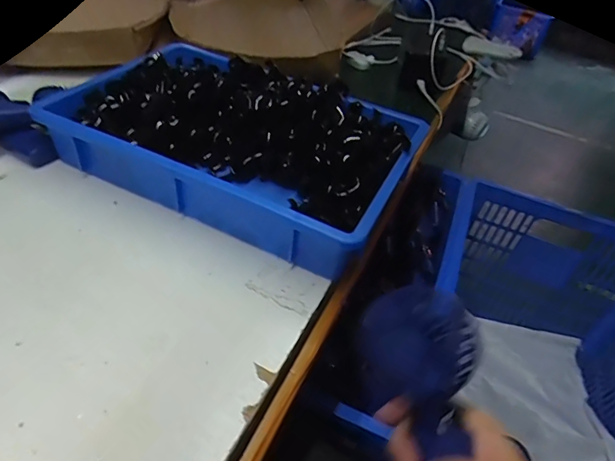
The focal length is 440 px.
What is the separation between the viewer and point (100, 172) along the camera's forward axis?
55.8cm

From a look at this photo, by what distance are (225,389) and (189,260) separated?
0.535 feet

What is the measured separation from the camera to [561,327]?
3.922 feet

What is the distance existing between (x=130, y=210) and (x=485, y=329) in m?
1.018

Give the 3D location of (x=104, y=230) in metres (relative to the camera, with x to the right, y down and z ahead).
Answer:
(-0.234, 0.000, 0.507)

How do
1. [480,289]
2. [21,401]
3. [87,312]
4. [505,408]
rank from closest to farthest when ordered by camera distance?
1. [21,401]
2. [87,312]
3. [505,408]
4. [480,289]

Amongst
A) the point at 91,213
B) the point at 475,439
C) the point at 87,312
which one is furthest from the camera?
the point at 91,213

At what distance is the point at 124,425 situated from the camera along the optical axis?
347mm

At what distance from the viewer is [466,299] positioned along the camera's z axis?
1225mm

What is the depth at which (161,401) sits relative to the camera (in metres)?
0.364

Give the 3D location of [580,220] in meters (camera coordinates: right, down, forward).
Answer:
(0.628, -0.024, 1.013)

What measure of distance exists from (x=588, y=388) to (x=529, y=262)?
361 mm

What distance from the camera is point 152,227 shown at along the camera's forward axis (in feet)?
1.704

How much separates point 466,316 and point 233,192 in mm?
935

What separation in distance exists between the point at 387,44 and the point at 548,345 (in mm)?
923

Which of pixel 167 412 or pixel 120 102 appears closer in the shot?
pixel 167 412

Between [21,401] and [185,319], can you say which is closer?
[21,401]

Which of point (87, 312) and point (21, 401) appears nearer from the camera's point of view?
point (21, 401)

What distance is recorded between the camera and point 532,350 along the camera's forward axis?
123.5cm

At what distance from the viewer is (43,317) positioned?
1.357 feet

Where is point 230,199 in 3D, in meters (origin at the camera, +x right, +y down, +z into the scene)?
(-0.081, -0.032, 0.467)

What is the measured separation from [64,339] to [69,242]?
13.3 centimetres

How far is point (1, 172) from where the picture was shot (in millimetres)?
562
